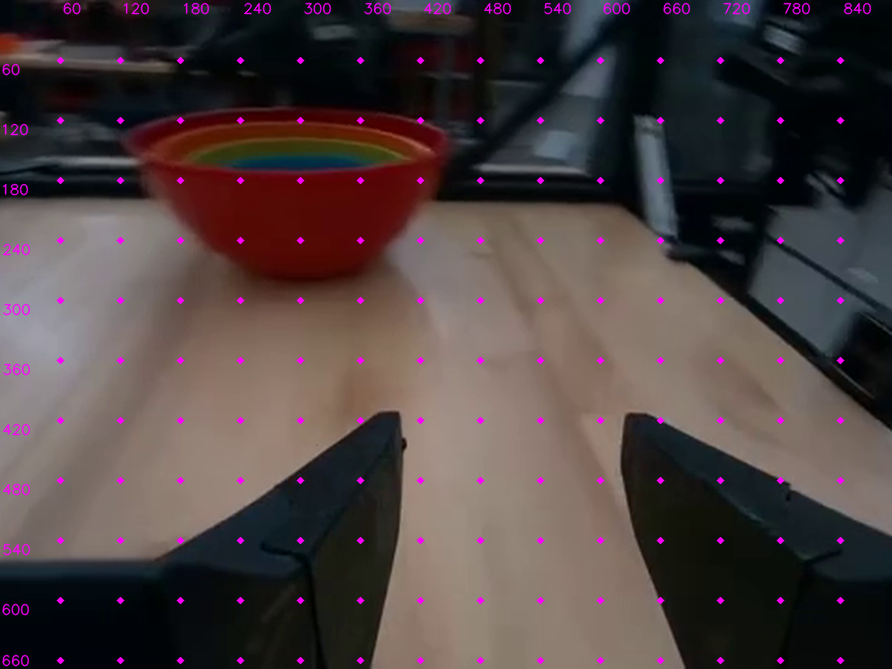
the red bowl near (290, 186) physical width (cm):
21
